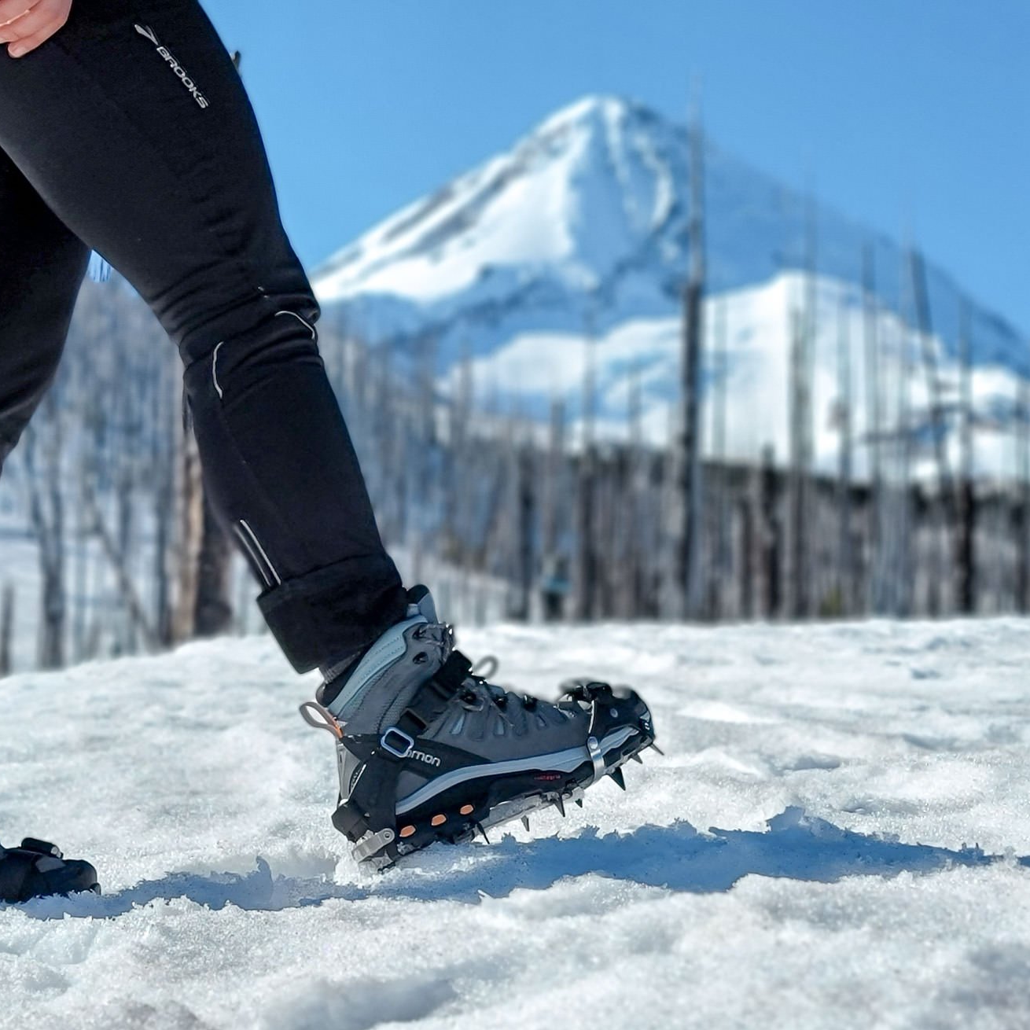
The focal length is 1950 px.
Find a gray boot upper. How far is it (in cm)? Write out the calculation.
Location: (459, 722)
Opposite edges: (343, 687), (617, 742)
Apparent size = √((617 − 343)² + (742 − 687)²) = 279 px
True size ≈ 23.0 cm
Distance from the camera = focal length × true size / apparent size = 1950 × 23.0 / 279 = 160.8 cm
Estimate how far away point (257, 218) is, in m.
1.599
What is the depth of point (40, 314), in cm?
165.6
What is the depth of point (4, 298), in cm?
164.0
